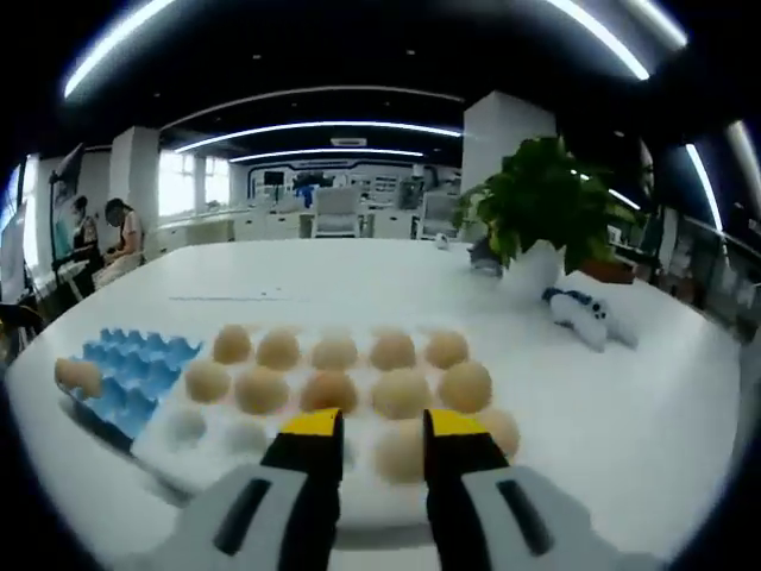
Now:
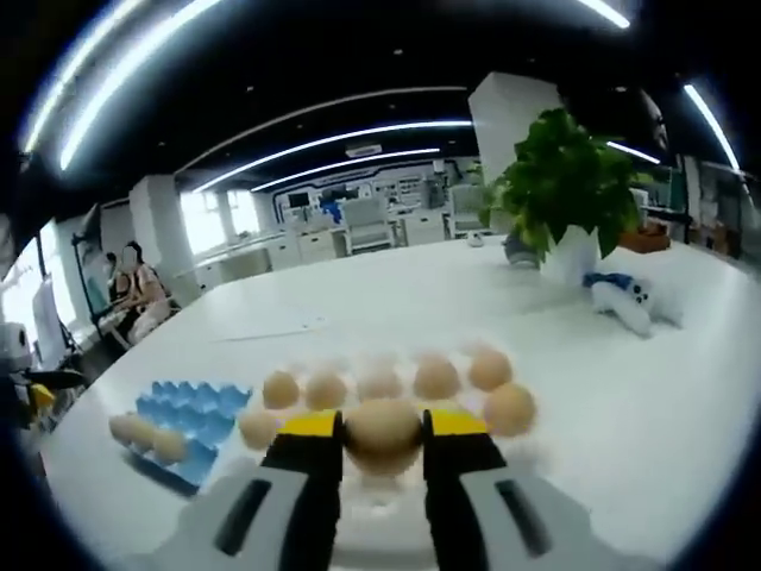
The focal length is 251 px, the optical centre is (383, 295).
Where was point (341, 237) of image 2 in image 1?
[309, 221]
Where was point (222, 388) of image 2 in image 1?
[172, 340]
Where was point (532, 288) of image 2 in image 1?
[493, 292]
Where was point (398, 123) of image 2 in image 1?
[389, 121]
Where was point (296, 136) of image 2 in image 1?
[288, 114]
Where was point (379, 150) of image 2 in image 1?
[364, 144]
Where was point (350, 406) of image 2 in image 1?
[303, 370]
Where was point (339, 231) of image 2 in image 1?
[307, 215]
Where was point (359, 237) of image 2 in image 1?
[326, 224]
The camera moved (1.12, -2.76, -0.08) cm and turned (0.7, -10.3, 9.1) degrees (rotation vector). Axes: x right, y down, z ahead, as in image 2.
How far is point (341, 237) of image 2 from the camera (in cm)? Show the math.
Same point in image 1: (309, 221)
Lens distortion: small
Corrected for the turn = (309, 221) rotated by (-0.7, 10.3, -9.1) degrees = (346, 236)
Disparity in x = 346 - 341 = 5 px, too small to triangulate
Estimated depth: about 264.5 cm
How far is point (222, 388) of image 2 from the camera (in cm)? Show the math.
Same point in image 1: (172, 340)
Lens distortion: too large to triangulate
Estimated depth: about 25.4 cm
